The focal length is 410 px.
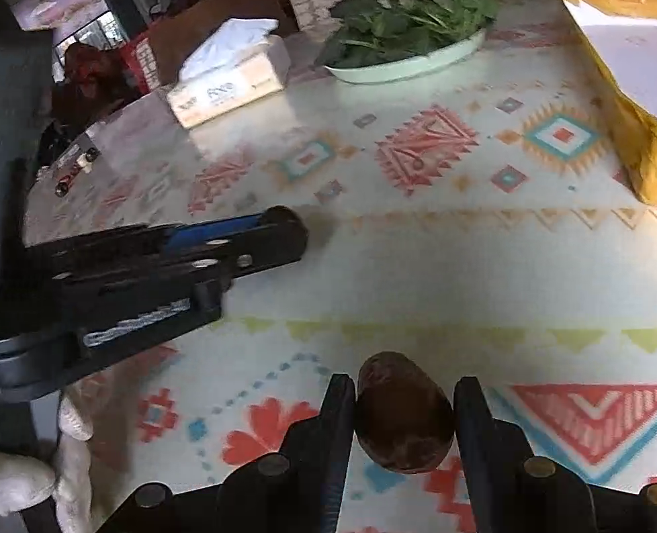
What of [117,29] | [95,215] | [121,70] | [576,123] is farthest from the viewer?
[117,29]

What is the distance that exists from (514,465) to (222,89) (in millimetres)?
464

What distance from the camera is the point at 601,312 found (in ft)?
0.45

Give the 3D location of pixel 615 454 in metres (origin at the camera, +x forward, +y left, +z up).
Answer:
(0.102, -0.092, -0.063)

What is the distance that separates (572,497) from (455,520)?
0.237 ft

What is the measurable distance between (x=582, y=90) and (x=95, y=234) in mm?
320

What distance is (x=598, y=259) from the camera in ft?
0.50

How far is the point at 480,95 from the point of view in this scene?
276 millimetres

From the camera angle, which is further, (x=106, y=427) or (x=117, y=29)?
(x=117, y=29)

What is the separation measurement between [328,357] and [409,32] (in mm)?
279

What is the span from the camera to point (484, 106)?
26.5 cm

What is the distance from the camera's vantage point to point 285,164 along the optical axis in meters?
0.31

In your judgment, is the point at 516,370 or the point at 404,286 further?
the point at 404,286

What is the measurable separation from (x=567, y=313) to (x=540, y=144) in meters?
0.12

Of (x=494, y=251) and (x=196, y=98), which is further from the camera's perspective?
(x=196, y=98)

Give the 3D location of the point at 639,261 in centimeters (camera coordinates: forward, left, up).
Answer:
(14.1, -13.3, 0.3)

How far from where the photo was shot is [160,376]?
214 millimetres

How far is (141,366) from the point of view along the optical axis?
22.6 cm

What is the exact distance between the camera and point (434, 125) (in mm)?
268

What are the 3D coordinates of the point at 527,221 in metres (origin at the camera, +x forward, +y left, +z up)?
(0.182, -0.095, 0.022)

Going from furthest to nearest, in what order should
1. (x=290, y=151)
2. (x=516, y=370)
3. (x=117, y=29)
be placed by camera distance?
(x=117, y=29) > (x=290, y=151) > (x=516, y=370)

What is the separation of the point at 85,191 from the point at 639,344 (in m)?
0.65

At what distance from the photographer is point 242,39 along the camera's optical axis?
0.43 metres
